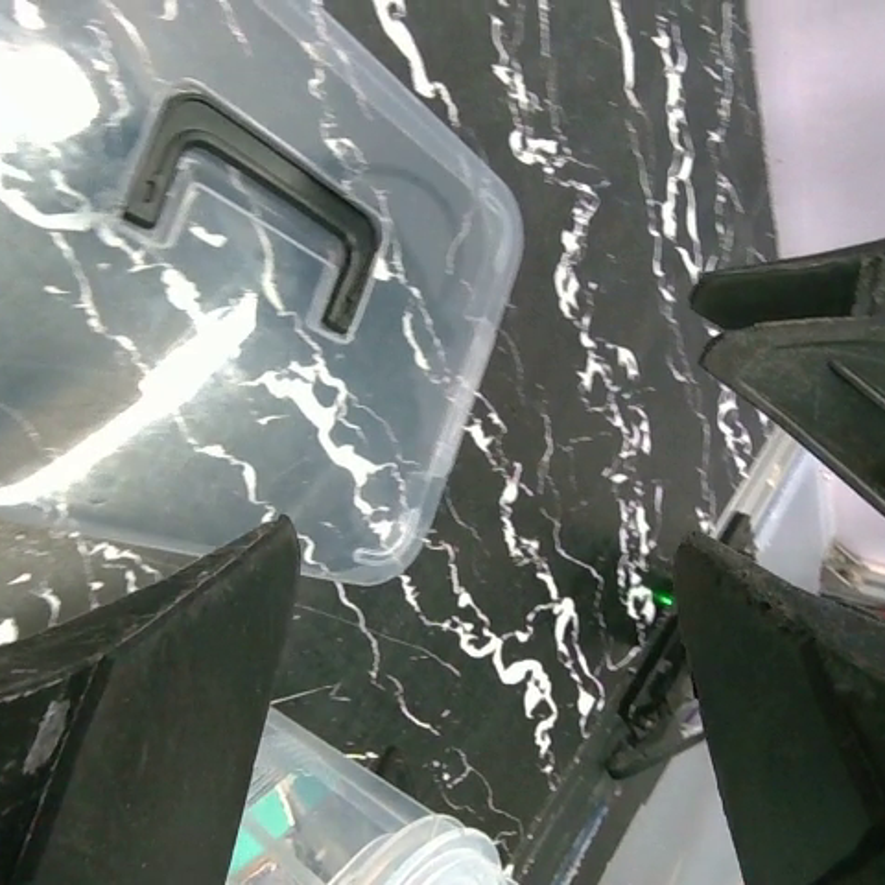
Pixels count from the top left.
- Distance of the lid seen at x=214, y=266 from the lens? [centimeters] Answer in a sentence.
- The camera sees the lid seen at x=214, y=266 at a depth of 22.7 centimetres.
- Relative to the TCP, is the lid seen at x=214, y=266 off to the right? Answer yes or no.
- No
